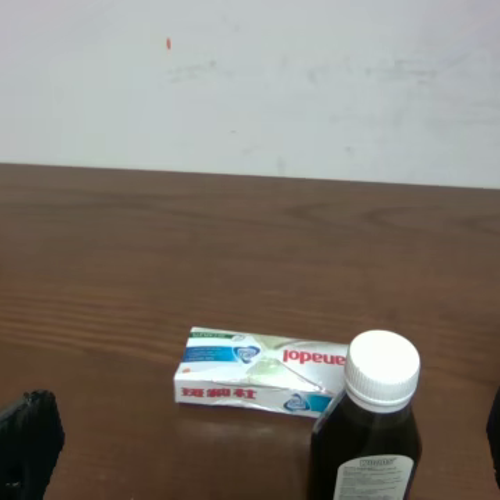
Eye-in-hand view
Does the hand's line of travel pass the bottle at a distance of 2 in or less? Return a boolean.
false
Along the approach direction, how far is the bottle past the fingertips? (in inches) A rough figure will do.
3
